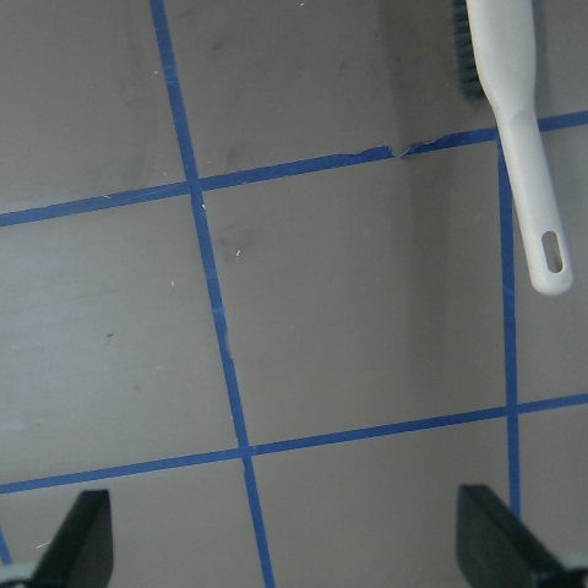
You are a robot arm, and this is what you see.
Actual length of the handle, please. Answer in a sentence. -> I'd say 11.9 centimetres.
